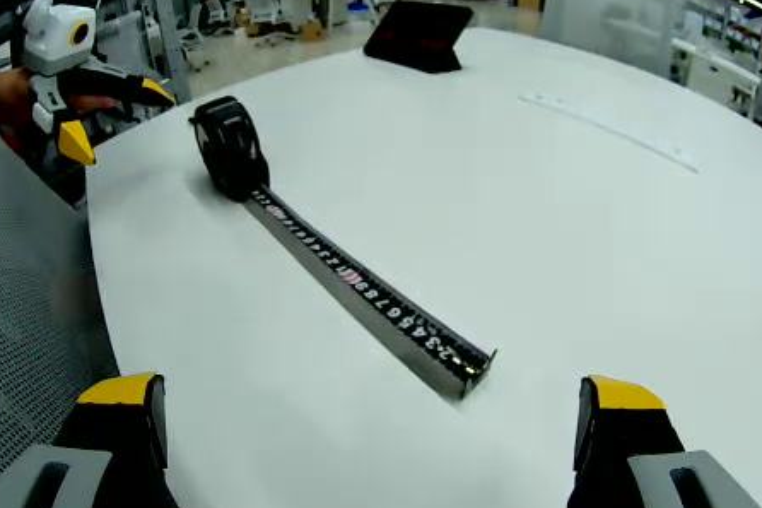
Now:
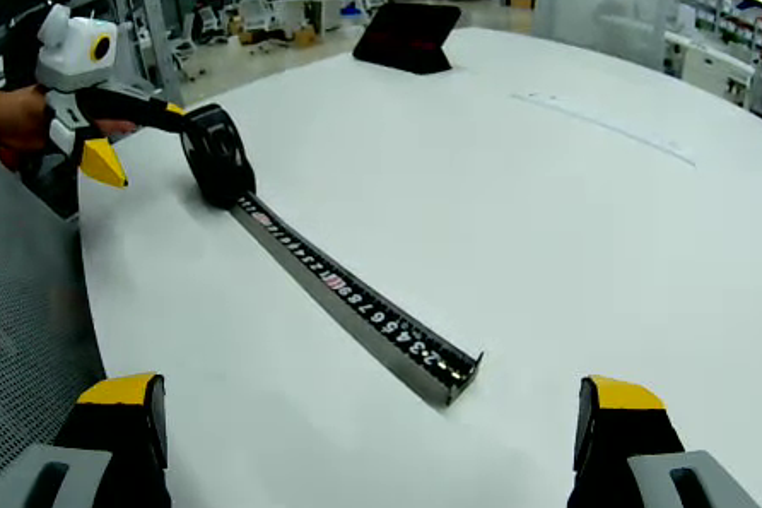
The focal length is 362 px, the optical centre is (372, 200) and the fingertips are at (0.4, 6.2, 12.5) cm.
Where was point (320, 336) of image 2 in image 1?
[332, 331]
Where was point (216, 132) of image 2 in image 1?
[232, 124]
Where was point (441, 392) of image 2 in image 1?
[456, 386]
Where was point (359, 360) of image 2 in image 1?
[373, 354]
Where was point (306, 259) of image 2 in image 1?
[322, 253]
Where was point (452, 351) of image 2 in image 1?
[467, 346]
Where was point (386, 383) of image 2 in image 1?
[400, 378]
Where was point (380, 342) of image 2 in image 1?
[396, 337]
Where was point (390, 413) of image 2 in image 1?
[398, 409]
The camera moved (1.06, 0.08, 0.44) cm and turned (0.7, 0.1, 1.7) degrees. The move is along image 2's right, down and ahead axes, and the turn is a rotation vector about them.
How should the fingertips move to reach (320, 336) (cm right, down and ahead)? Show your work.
Match in image 1: (332, 331)
Lens distortion: too large to triangulate
Depth ≈ 20.0 cm
Right of the camera ≈ -3.1 cm
Down from the camera ≈ 7.9 cm
Offset = (right, down, depth) - fingertips = (-3.1, 7.9, 20.0) - (0.4, 6.2, 12.5) = (-3.5, 1.7, 7.5) cm
Between the fingers? no
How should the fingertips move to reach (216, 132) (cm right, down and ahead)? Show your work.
Match in image 1: (232, 124)
Lens distortion: too large to triangulate
Depth ≈ 28.9 cm
Right of the camera ≈ -13.5 cm
Down from the camera ≈ -5.9 cm
Offset = (right, down, depth) - fingertips = (-13.5, -5.9, 28.9) - (0.4, 6.2, 12.5) = (-13.9, -12.1, 16.4) cm
Between the fingers? no
